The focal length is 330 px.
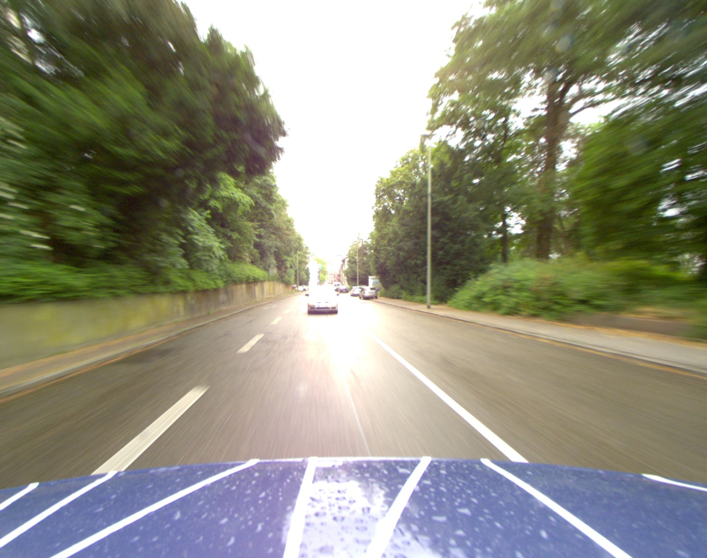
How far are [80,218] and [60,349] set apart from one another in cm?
315

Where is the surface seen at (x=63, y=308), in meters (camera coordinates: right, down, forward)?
(-7.16, 0.73, 7.39)

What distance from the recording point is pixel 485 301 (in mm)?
17037

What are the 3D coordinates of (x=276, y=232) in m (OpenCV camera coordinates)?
(-10.46, -6.07, 43.52)

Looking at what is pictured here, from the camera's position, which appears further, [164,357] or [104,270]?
[104,270]

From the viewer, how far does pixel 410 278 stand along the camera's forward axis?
29.2m

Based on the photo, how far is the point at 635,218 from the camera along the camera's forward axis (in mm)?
10549

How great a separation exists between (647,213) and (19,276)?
1625cm

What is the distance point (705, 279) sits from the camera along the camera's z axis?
31.8ft

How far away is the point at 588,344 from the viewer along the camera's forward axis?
913cm

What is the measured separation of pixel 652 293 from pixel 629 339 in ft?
7.18

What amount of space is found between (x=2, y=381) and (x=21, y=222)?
130 inches

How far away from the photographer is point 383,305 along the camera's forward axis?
28.3 metres

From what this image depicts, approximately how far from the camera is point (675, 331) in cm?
868

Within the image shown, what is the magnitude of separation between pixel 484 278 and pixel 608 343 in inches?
369

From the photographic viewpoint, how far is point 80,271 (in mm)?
8858

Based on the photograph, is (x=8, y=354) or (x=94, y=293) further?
(x=94, y=293)

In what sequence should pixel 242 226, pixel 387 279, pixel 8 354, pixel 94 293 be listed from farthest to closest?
pixel 387 279 > pixel 242 226 > pixel 94 293 > pixel 8 354

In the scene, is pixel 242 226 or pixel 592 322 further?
pixel 242 226

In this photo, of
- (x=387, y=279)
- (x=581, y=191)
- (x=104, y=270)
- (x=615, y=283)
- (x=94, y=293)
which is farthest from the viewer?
(x=387, y=279)

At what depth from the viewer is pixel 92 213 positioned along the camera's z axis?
7846 millimetres

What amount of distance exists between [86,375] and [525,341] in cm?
1114

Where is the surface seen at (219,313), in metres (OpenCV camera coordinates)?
(-8.20, 2.10, 19.32)
